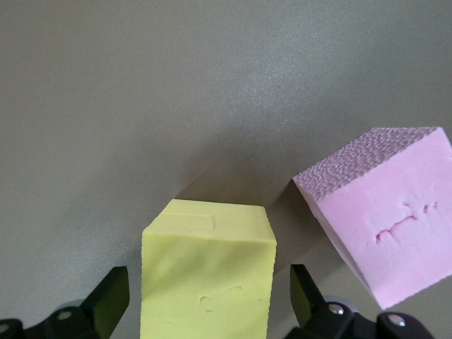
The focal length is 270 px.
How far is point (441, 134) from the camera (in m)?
0.112
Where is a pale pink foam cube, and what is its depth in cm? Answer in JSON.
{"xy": [378, 195], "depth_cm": 11.8}
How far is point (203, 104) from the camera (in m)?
0.173
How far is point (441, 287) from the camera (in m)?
0.183
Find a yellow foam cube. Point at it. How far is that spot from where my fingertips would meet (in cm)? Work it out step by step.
Where the fingertips would meet: pixel (209, 270), depth: about 16.4 cm
Yellow foam cube: pixel (209, 252), depth: about 12.5 cm
Forward = object depth - fingertip depth = 12.5 - 16.4 = -3.9 cm
Right of the fingertips: about 0.2 cm
Down from the fingertips: about -2.2 cm
Total distance = sqrt(forward^2 + right^2 + down^2) = sqrt((-3.9)^2 + 0.2^2 + (-2.2)^2) = 4.5 cm
